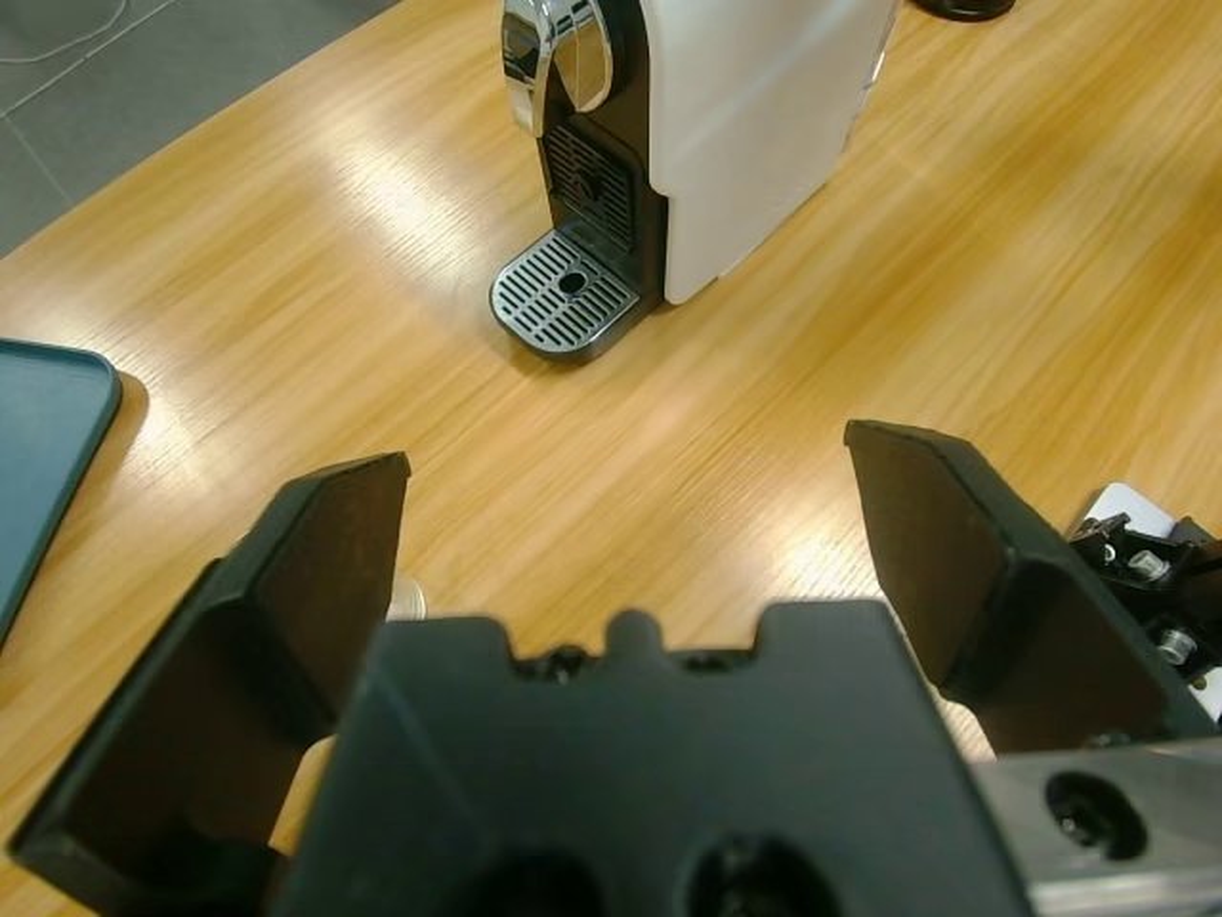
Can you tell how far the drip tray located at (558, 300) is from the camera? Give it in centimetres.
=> about 36.5 centimetres
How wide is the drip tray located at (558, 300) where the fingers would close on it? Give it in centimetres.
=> about 8.6 centimetres
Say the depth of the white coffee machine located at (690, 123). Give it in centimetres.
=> about 26.1 centimetres
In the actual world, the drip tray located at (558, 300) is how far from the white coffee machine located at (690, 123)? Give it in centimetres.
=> about 13.5 centimetres
